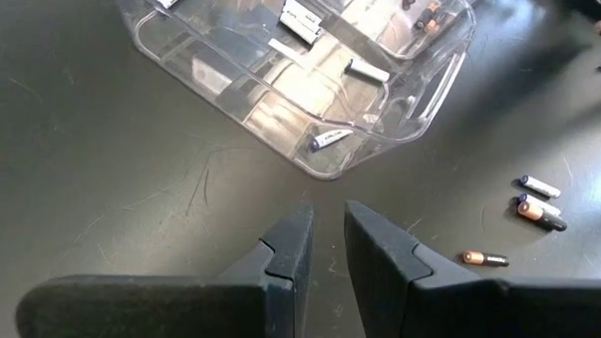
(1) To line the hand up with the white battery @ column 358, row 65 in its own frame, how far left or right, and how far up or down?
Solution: Aligning the claw with the white battery @ column 358, row 65 in gripper coordinates takes 5.0 cm to the right and 3.6 cm up.
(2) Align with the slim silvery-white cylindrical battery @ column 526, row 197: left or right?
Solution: Confirmed: right.
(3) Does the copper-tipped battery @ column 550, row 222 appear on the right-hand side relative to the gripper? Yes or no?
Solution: yes
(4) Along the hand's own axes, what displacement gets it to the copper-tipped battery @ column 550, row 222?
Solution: The hand-frame displacement from the fingertips to the copper-tipped battery @ column 550, row 222 is 23.8 cm to the right, 10.8 cm down and 17.9 cm forward.
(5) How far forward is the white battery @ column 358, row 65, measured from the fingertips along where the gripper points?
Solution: 24.2 cm along the approach axis.
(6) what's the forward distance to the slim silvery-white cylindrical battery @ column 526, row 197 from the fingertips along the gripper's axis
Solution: Around 19.1 cm to go.
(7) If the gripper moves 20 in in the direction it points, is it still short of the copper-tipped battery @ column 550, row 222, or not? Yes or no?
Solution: no
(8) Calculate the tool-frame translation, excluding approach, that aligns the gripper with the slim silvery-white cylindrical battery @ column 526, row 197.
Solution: You'd move 21.6 cm to the right and 8.7 cm down.
